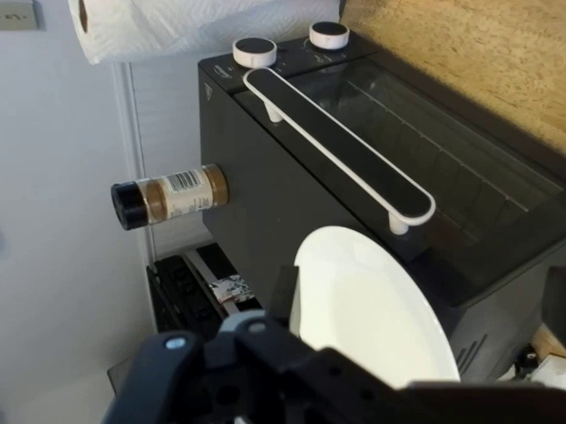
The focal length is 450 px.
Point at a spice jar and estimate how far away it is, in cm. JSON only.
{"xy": [171, 197], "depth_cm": 42.3}
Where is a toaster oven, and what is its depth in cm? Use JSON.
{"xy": [267, 191], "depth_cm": 38.3}
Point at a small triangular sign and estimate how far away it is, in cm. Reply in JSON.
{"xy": [208, 91], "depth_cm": 43.1}
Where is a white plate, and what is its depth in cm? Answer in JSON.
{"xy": [366, 303], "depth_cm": 29.4}
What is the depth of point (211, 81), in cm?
41.7
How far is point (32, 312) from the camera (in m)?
1.735
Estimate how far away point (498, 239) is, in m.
0.283
